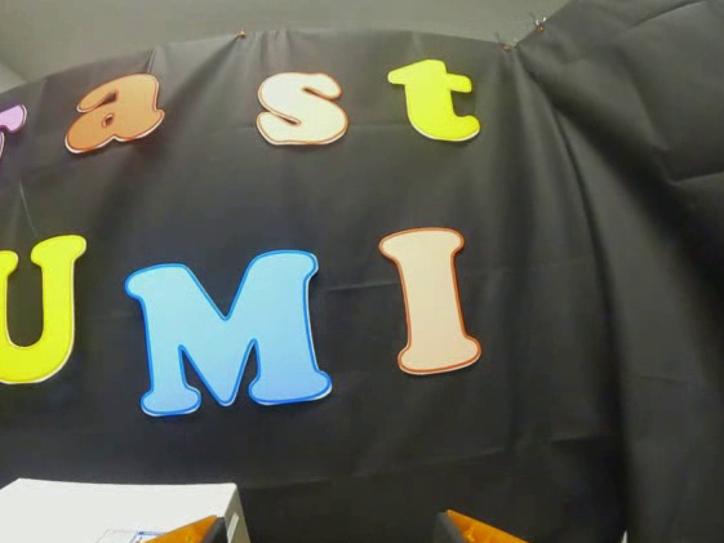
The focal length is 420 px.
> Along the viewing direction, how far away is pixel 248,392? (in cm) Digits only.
65.9
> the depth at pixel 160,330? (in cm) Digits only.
65.4
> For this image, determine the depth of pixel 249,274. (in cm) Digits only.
70.8
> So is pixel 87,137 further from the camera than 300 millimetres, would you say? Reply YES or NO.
YES.
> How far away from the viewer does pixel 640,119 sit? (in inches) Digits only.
21.2
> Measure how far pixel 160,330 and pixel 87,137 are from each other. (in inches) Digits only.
20.3
